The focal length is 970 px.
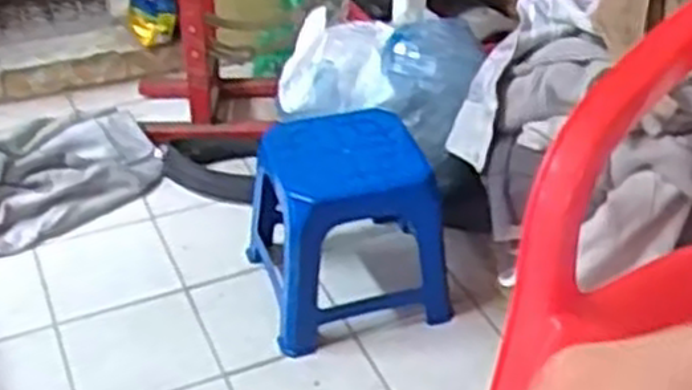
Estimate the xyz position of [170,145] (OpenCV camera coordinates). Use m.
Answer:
(-0.304, -0.086, 1.686)

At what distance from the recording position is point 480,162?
4.445 ft

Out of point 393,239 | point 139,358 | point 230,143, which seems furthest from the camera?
point 230,143

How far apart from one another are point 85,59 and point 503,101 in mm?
852

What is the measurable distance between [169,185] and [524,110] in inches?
25.32

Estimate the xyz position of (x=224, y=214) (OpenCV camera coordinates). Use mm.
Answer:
(-202, 32, 1617)

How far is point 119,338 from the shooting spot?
54.16 inches

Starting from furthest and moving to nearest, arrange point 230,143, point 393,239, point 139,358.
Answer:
point 230,143 → point 393,239 → point 139,358

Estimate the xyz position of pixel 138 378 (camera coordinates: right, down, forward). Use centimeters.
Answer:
(-28.1, 24.9, 132.8)

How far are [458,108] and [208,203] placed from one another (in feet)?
1.49

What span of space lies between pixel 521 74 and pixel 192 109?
643 mm

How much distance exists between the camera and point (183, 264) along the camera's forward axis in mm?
1509

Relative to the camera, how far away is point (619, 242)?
4.022 feet

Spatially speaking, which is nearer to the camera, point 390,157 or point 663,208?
point 663,208

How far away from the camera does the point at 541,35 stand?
4.360 feet

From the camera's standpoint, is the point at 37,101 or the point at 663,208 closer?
the point at 663,208

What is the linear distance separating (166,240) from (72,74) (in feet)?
1.47

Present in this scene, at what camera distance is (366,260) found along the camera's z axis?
4.966 feet

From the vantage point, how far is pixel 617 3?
1226 millimetres

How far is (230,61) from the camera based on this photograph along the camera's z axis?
1.82 m

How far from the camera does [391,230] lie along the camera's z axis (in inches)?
60.59

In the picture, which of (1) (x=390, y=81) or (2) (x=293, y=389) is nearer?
(2) (x=293, y=389)

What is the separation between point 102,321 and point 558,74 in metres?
0.73
